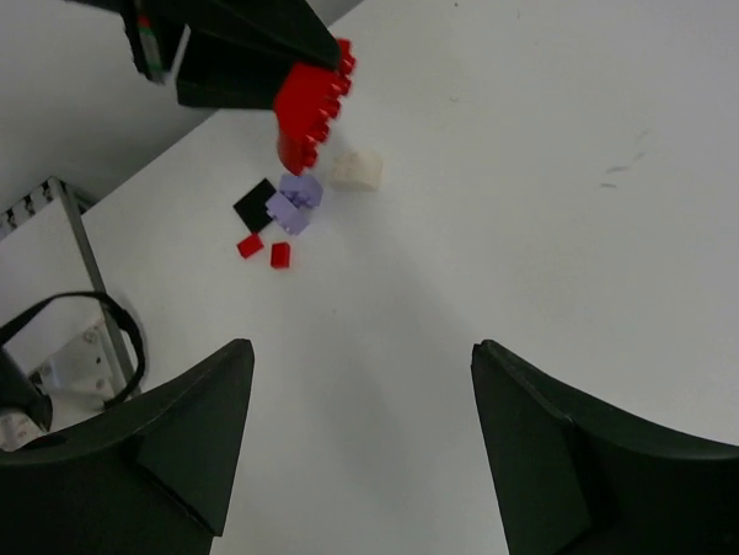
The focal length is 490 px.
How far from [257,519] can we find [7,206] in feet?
1.757

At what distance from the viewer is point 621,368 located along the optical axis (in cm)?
35.9

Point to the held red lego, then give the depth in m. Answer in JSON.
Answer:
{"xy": [309, 110], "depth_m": 0.218}

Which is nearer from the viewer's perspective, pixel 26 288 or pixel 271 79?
pixel 271 79

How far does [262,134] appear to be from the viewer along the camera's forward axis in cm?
54.3

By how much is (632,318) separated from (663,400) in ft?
0.207

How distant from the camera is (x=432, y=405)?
1.283 ft

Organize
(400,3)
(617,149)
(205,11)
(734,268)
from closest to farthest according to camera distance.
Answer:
1. (205,11)
2. (734,268)
3. (617,149)
4. (400,3)

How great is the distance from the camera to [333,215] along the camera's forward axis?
480 mm

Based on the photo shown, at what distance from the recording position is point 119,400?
46.5 cm

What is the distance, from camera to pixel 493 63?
0.483m

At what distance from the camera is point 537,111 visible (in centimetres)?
45.1

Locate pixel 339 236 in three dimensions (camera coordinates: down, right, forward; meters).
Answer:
(-0.039, -0.028, 0.469)

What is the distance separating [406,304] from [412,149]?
0.521 ft

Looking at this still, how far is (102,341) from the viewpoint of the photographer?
50.3 cm

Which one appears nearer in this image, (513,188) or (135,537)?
(135,537)

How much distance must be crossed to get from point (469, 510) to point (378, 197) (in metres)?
0.283

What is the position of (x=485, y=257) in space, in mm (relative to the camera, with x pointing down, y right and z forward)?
(-17, 100, 419)
